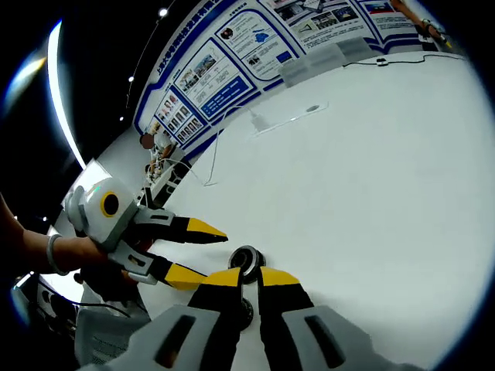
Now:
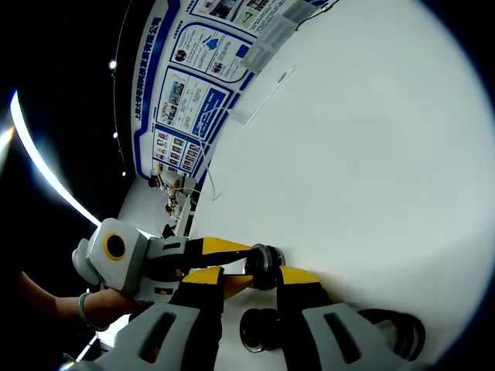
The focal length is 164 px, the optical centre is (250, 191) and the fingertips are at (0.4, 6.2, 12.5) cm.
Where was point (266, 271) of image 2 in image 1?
[252, 269]
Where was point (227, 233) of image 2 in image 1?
[207, 216]
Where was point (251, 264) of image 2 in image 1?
[239, 259]
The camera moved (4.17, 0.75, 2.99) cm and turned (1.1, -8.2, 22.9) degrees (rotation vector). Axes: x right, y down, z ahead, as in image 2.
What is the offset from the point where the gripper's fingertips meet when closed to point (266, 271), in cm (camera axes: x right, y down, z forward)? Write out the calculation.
Same point in image 1: (252, 269)
Lens distortion: small
With the camera's turn undone = (252, 269) rotated by (-1.1, 8.2, -22.9) degrees = (307, 263)
Disparity in x = 307 − 266 = 41 px
Pixels from centre = 307 − 250 = 57 px
Depth = (focal length × move right − pixels from centre × move ahead) ÷ disparity = (164 × 4.17 − 57 × 2.99) ÷ 41 = (683.88 − 170.43) ÷ 41 = 513.45 ÷ 41 = 12.5 cm
Right of the camera ≈ 1.4 cm
Down from the camera ≈ 6.7 cm
From the fingertips = (right, down, depth) − fingertips = (1.4, 6.7, 12.5) − (0.4, 6.2, 12.5) = (1.0, 0.5, 0.0) cm
Between the fingers? yes
